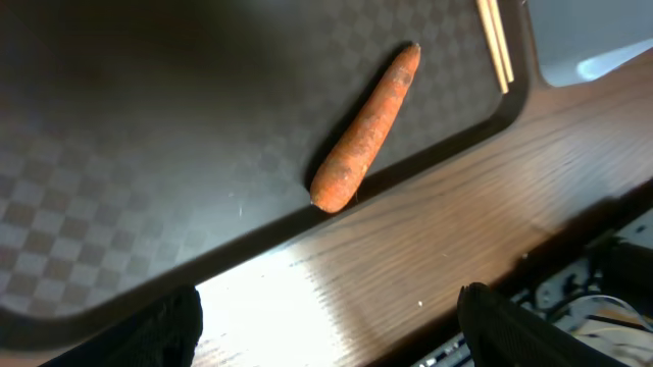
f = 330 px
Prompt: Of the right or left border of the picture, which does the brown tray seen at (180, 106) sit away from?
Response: Right.

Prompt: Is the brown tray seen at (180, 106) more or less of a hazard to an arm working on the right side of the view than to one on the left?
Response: Less.

